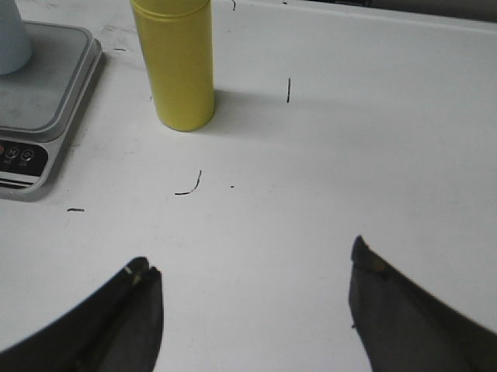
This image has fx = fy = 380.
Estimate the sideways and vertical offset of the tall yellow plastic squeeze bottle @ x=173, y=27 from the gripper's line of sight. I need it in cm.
left: 6.1 cm / up: 7.5 cm
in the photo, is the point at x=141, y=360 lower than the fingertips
yes
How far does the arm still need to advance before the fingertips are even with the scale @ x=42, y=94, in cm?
~28.5 cm
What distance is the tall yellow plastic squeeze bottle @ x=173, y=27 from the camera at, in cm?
~29.8 cm
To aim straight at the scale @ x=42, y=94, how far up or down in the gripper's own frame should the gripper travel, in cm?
up: 1.3 cm
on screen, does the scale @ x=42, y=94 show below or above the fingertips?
above
